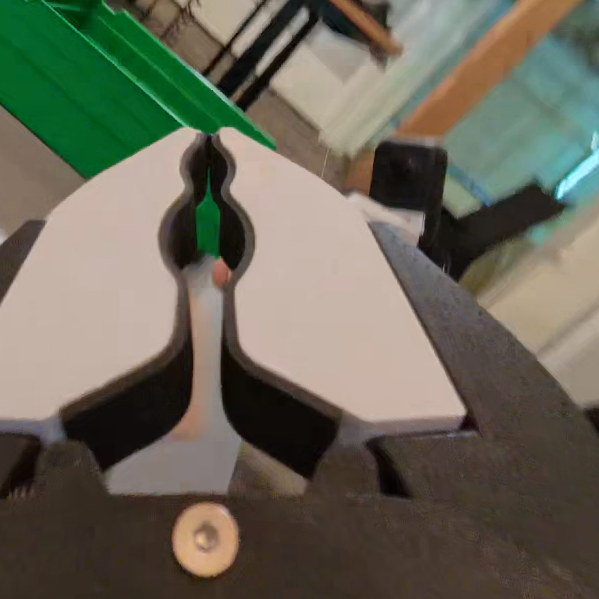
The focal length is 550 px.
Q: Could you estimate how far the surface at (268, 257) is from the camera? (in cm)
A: Somewhere near 8.7 centimeters.
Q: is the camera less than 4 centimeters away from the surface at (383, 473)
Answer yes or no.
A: No
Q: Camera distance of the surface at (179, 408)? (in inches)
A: 3.2 inches from the camera.
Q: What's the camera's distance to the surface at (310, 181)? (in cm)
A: It's about 10.2 centimeters away.
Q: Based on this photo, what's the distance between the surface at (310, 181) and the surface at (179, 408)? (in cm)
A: My estimate is 4.7 centimeters.
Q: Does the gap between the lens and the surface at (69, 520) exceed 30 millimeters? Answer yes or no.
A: Yes
